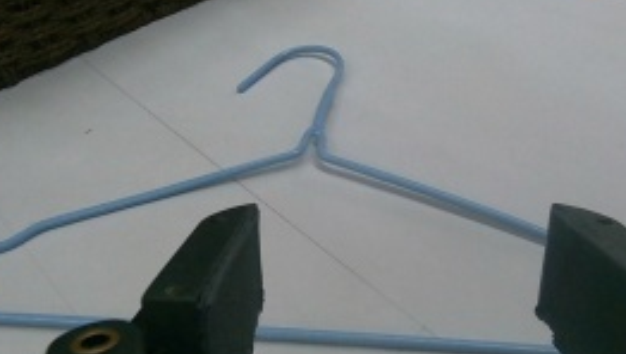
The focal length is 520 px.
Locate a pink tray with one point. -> no pink tray in view
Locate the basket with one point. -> <29, 3>
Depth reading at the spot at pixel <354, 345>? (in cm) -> approximately 19.2 cm
